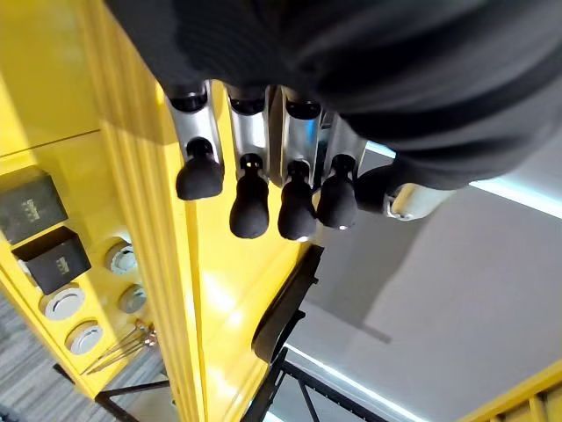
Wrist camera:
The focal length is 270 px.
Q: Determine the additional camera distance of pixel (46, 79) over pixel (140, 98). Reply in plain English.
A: Pixel (46, 79) sits deeper in the scene than pixel (140, 98), by 0.321 meters.
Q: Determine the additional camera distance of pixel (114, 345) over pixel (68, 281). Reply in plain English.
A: Pixel (114, 345) sits deeper in the scene than pixel (68, 281), by 0.305 meters.
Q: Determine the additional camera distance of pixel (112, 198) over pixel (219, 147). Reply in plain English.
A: Pixel (112, 198) sits deeper in the scene than pixel (219, 147), by 0.582 meters.
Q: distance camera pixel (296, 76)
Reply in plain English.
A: The scene depth at pixel (296, 76) is 0.073 meters.
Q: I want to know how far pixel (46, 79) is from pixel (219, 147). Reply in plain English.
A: The Euclidean distance from pixel (46, 79) to pixel (219, 147) measures 0.574 meters.
